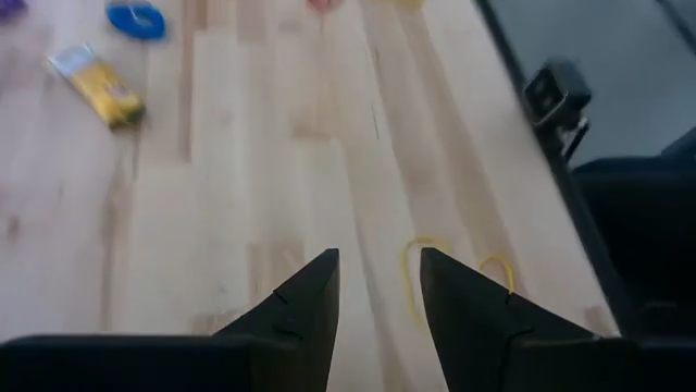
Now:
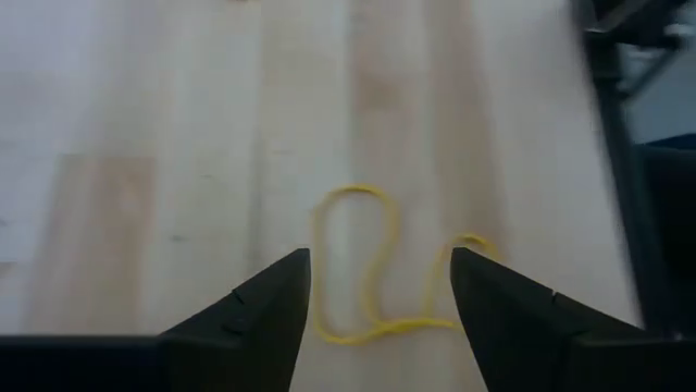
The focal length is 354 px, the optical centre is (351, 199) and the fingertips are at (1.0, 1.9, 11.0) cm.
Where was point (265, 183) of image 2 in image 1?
[367, 244]
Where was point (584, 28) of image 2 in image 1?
[532, 122]
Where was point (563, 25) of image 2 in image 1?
[518, 119]
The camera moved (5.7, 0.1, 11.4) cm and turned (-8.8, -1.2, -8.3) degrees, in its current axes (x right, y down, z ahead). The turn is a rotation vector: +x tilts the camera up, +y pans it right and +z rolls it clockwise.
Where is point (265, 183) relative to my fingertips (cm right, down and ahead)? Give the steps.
Same point in image 1: (367, 244)
Lens distortion: small
Corrected for the turn = (367, 244) rotated by (8.8, 1.2, 8.3) degrees = (372, 192)
Disparity in x = 372 - 265 = 107 px
Pixels from centre = 372 - 351 = 21 px
Depth = (focal length · move right - pixels from centre · move ahead) / disparity = (354 · 5.7 - 21 · 11.4) / 107 = (2017.8 - 239.4) / 107 = 1778.4 / 107 = 16.6 cm
Right of the camera = (x - centre x) · depth / focal length = (265 - 351) · 16.6 / 354 = -4.0 cm
Down from the camera = (y - centre y) · depth / focal length = (183 - 199) · 16.6 / 354 = -0.8 cm
Offset = (right, down, depth) - fingertips = (-4.0, -0.8, 16.6) - (1.0, 1.9, 11.0) = (-5.0, -2.7, 5.6) cm
Would closing now pinch that exact spot? no
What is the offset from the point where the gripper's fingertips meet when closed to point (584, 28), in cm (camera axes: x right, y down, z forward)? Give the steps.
Same point in image 1: (532, 122)
Lens distortion: small
Corrected for the turn = (532, 122) rotated by (8.8, 1.2, 8.3) degrees = (563, 91)
Disparity in y = 91 - 28 = 63 px
Pixels from centre = 91 - 199 = -108 px
Depth = (focal length · move down - pixels from centre · move ahead) / disparity = (354 · 0.1 - (-108) · 11.4) / 63 = (35.4 - (-1231.2)) / 63 = 1266.6 / 63 = 20.1 cm
Right of the camera ≈ 13.4 cm
Down from the camera ≈ -9.9 cm
Offset = (right, down, depth) - fingertips = (13.4, -9.9, 20.1) - (1.0, 1.9, 11.0) = (12.4, -11.8, 9.1) cm
Would closing now pinch that exact spot? no
